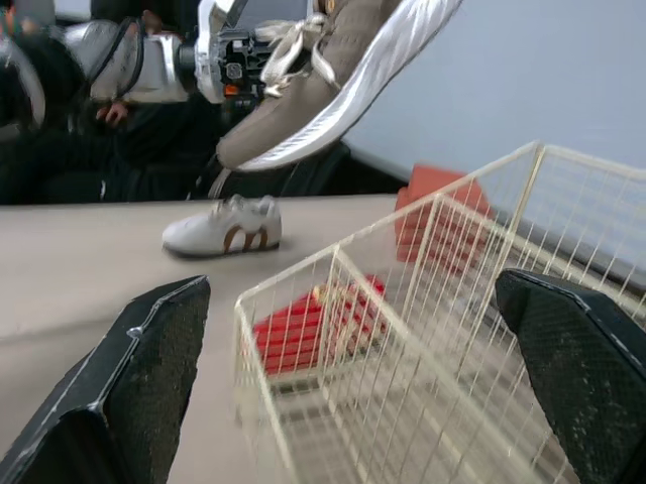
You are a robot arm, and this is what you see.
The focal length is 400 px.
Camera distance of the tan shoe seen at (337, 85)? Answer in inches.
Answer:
It's roughly 11.7 inches from the lens.
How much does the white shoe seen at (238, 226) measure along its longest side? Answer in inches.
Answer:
around 5.7 inches
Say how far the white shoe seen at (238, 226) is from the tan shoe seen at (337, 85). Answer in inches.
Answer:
Just about 9.9 inches.
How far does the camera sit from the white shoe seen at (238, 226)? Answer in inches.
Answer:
Maybe 19.6 inches.
